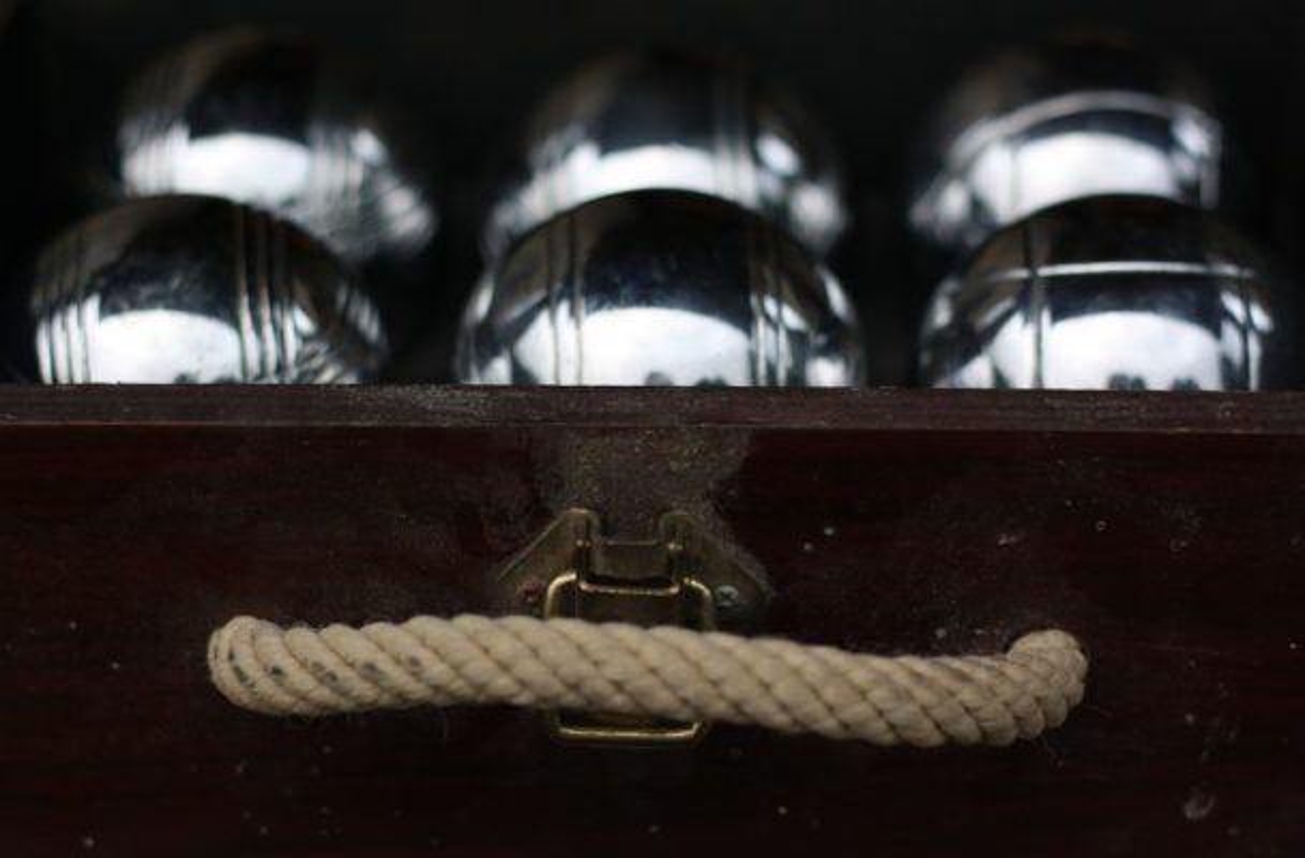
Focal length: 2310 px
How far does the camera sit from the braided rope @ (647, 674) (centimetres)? 35.0 cm.
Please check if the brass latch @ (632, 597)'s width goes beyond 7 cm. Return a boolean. False
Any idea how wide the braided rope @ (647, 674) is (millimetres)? Roughly 13 mm.
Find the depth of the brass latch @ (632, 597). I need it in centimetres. 37.0 cm or so.
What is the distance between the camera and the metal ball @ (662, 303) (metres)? That's 0.417 m.
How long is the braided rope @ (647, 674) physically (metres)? Somewhere around 0.133 m.
